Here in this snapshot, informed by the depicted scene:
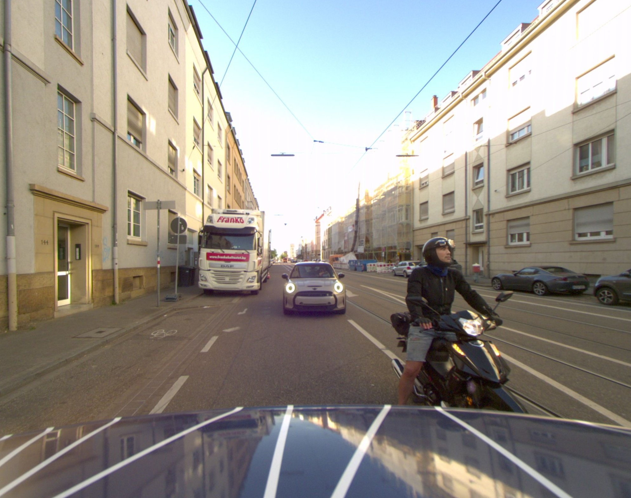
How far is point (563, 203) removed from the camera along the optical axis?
53.1ft

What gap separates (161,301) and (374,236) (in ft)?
106

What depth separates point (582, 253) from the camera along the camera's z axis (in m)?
15.2

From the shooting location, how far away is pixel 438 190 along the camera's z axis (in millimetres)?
27873

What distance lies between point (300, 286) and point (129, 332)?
436 centimetres

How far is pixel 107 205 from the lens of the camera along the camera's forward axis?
8428 mm

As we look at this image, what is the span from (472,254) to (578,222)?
7.73 metres

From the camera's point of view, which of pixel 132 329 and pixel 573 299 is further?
pixel 573 299

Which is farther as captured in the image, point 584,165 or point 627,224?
point 584,165

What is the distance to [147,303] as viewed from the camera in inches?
373

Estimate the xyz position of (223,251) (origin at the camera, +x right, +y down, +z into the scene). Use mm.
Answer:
(-3722, 122, 11157)

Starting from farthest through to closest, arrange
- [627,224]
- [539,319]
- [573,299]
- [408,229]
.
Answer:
[408,229]
[627,224]
[573,299]
[539,319]

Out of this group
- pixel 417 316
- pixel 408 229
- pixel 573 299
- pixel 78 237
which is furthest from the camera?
pixel 408 229

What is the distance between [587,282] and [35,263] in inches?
712

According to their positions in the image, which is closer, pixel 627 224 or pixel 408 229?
pixel 627 224

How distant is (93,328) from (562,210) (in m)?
20.8

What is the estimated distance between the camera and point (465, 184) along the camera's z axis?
2408 centimetres

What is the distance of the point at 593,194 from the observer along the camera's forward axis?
14766 mm

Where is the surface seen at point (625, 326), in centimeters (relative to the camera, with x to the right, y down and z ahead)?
(745, 191, 760)

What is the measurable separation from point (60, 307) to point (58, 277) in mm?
827

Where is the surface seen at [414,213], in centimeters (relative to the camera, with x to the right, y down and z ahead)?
(1046, -372, 3231)

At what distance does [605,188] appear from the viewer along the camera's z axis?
14220 millimetres

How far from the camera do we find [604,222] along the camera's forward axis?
1447 cm
